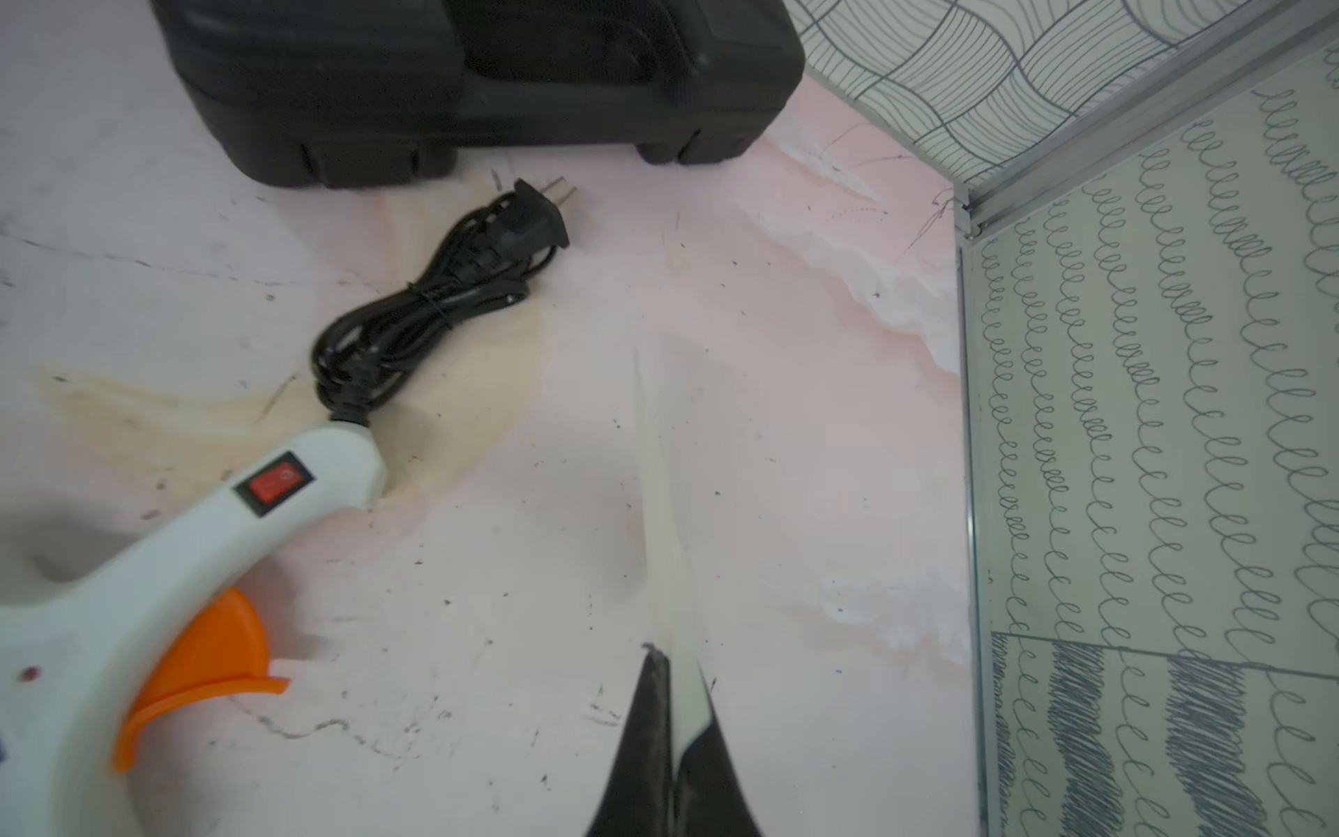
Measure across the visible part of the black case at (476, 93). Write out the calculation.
Physical span ≈ 21.9 cm
Edge pixels: (189, 93), (789, 93)
Span in the image = 789 - 189 = 600 px
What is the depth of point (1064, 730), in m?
0.28
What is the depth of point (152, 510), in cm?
13.4
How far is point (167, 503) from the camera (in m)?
0.14
